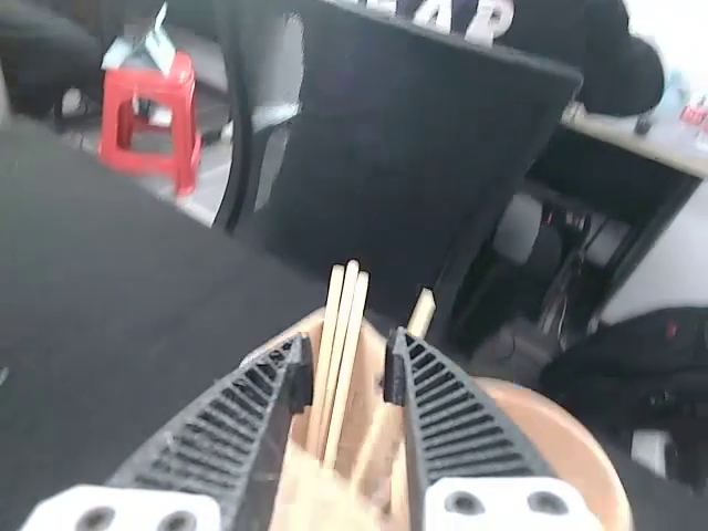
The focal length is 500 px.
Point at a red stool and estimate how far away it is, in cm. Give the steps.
Position in the image: (170, 91)
Opposite edges: (102, 117), (195, 125)
Size in the image = sqrt((195 - 102)^2 + (125 - 117)^2) = 93 px
True size ≈ 27.2 cm
Depth = focal length * true size / size in the image = 500 * 27.2 / 93 = 146.2 cm
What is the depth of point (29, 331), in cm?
39.1
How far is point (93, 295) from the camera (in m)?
0.43
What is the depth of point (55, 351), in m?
0.38
